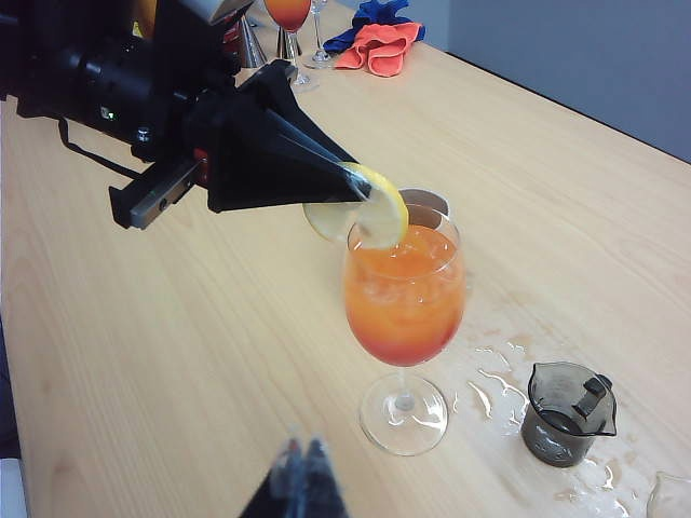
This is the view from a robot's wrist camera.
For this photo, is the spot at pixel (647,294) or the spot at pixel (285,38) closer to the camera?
The spot at pixel (647,294)
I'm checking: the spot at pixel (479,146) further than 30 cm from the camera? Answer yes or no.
Yes
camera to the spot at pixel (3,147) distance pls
About 80.2 cm
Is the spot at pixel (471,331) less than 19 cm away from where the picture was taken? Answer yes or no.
No
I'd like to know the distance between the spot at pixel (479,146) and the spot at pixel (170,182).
About 55.5 cm
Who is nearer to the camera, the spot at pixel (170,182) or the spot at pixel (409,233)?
The spot at pixel (170,182)
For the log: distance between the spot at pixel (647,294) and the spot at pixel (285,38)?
About 78.0 cm
